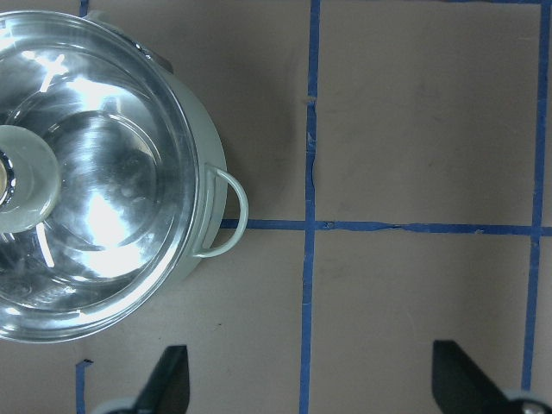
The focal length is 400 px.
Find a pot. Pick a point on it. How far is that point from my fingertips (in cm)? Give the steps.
Where the fingertips would meet: pixel (308, 354), depth ≈ 16.0 cm
Pot: pixel (116, 180), depth ≈ 36.5 cm
Ahead = object depth − fingertip depth = 36.5 − 16.0 = 20.5 cm
Right of the fingertips ≈ -16.2 cm
Down from the fingertips ≈ -8.2 cm
Distance = √(ahead² + right² + down²) = √(20.5² + (-16.2)² + (-8.2)²) = 27.4 cm
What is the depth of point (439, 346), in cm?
14.0
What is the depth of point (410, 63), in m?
0.41
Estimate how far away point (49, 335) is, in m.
0.30
